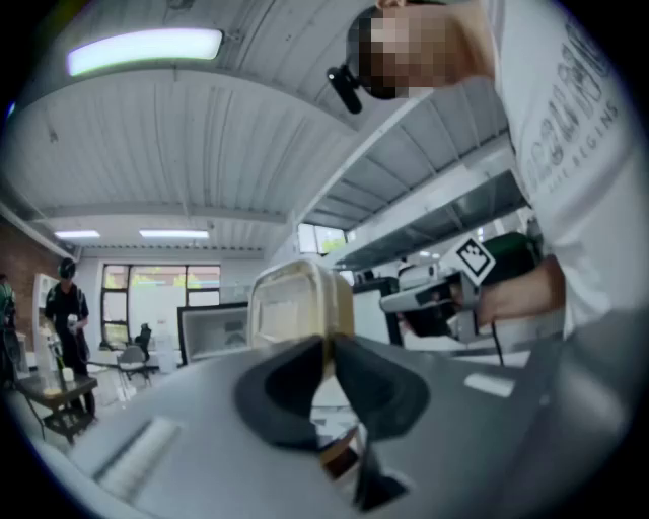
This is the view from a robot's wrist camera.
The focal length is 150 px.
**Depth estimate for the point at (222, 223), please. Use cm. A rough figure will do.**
255cm

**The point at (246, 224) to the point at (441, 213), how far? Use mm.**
3127mm

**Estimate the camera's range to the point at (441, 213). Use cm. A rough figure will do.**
46cm

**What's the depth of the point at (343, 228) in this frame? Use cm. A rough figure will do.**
147cm

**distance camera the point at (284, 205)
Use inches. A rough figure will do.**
99in

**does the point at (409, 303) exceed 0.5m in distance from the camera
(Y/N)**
N

